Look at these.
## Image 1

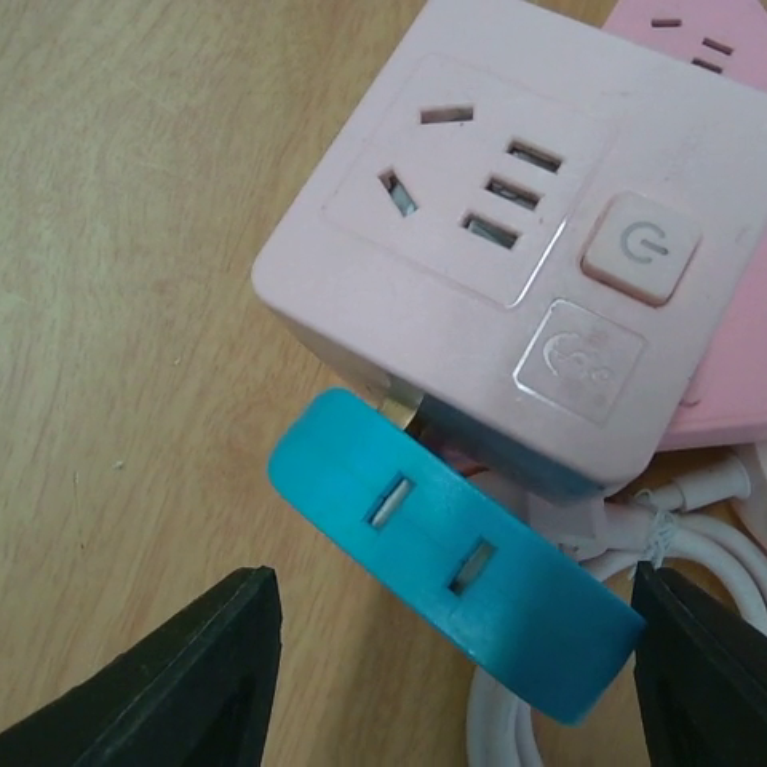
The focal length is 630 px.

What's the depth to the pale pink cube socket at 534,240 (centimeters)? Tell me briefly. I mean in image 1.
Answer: Roughly 8.2 centimeters from the viewpoint.
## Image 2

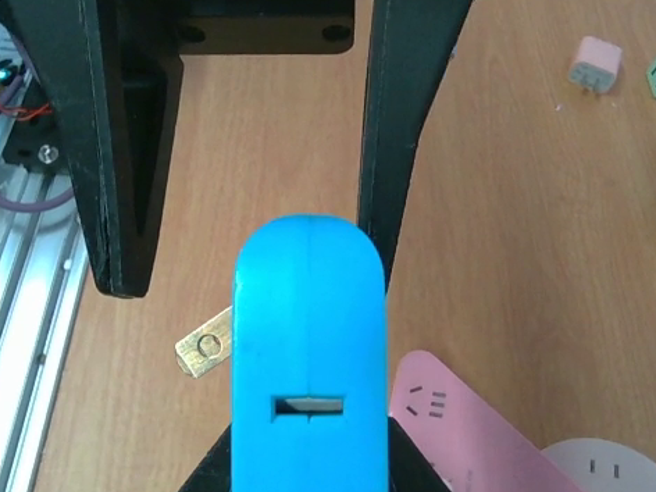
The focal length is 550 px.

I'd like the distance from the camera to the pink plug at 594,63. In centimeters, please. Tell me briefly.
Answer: Maybe 51.8 centimeters.
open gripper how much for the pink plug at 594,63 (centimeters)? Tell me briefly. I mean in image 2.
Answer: The pink plug at 594,63: about 4.3 centimeters.
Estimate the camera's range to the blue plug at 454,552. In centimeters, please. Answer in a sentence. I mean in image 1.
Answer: It's about 8.0 centimeters away.
